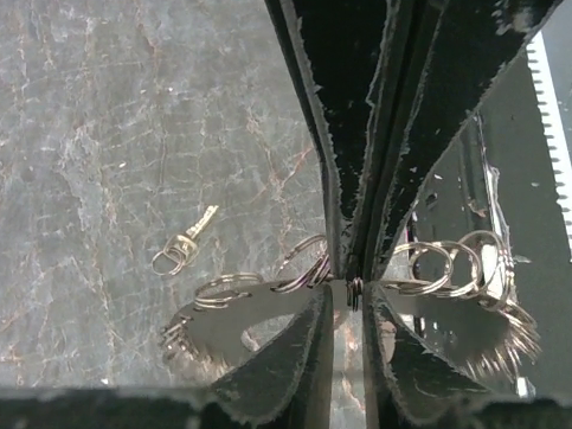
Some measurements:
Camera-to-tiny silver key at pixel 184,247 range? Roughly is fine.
393mm
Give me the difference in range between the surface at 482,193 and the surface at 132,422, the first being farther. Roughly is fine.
342mm
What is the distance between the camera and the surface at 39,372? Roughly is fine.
369mm
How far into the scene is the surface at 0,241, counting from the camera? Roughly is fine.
417mm
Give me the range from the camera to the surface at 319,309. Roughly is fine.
121mm
